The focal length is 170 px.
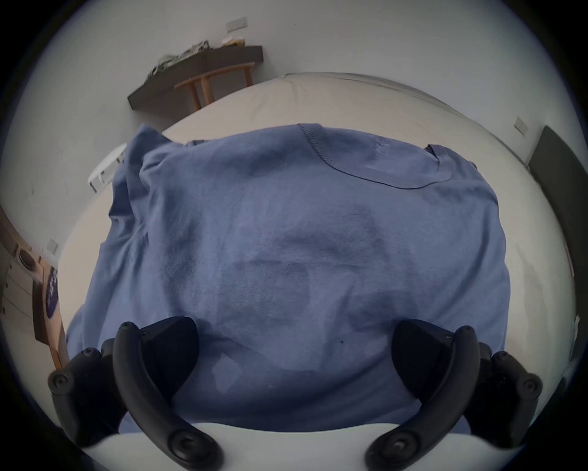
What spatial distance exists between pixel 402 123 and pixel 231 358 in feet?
1.45

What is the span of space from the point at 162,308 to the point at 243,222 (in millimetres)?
86

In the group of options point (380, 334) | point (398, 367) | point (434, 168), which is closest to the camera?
point (398, 367)

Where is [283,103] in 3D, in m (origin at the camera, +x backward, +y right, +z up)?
(-0.322, -0.025, 0.303)

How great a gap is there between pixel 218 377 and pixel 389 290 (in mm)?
116

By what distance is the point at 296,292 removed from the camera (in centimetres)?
9.9

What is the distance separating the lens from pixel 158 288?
0.319ft

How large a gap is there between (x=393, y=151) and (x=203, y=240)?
0.19m

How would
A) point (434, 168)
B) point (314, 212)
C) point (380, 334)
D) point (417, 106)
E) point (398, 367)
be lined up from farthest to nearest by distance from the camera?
point (417, 106)
point (434, 168)
point (314, 212)
point (380, 334)
point (398, 367)

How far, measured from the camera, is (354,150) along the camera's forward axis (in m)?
0.14

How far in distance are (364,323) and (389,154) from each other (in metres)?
0.15

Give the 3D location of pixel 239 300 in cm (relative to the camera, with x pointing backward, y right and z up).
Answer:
(-9.6, -3.3, -3.8)

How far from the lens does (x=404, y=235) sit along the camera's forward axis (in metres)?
0.11

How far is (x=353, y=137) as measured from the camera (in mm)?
142

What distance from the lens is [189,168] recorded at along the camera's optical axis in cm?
13.1

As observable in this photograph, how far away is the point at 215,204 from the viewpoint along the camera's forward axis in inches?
4.97

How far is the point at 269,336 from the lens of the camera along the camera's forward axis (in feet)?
0.29

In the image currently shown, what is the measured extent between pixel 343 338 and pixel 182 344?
0.287 feet

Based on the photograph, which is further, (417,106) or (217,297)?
(417,106)

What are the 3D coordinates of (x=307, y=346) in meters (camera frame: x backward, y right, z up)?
(-0.086, 0.007, -0.062)

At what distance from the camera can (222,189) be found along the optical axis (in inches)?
5.13

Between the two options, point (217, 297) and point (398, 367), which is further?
point (217, 297)

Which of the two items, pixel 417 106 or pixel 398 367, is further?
pixel 417 106
